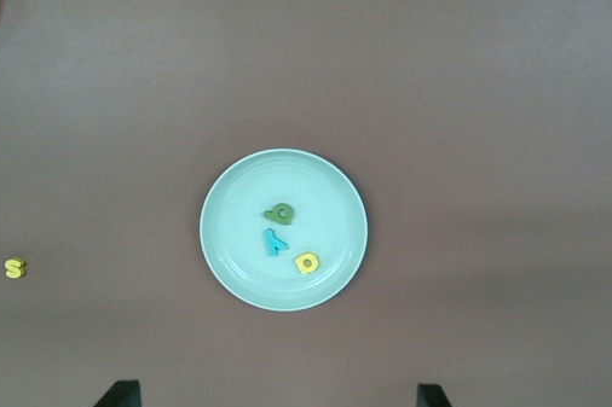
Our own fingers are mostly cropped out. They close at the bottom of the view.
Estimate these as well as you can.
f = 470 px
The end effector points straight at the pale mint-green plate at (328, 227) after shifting 32 mm right and 8 mm up.
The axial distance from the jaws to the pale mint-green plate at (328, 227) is 414 mm.
